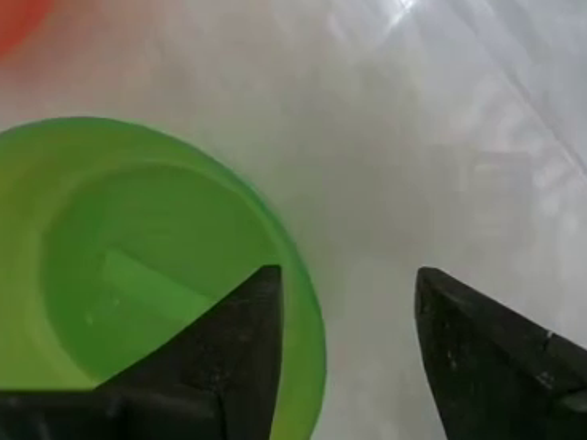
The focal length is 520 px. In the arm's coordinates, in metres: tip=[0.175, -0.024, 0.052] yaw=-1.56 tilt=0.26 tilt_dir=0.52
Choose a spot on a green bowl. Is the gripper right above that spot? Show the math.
Green bowl: pixel (85, 231)
Where the gripper would land: (358, 229)
Gap right in the image: about -0.092 m
Gap up in the image: about -0.002 m
Image right, in the arm's axes = (cos(yaw), sin(yaw)) = (cos(-1.56), sin(-1.56)) = (0.011, -1.000)
Image up, in the arm's axes = (-sin(yaw), cos(yaw)) = (1.000, 0.011)
Move = gap right * image right + gap up * image up = -0.092 * (0.011, -1.000) + (-0.002) * (1.000, 0.011) = (-0.003, 0.092) m
Goal = tip + move = (0.175, -0.024) + (-0.003, 0.092) = (0.172, 0.068) m
Length of the move = sqrt((-0.003)^2 + 0.092^2) = 0.092 m
Lined up (within 0.02 m)? 0.092 >= 0.02, so no
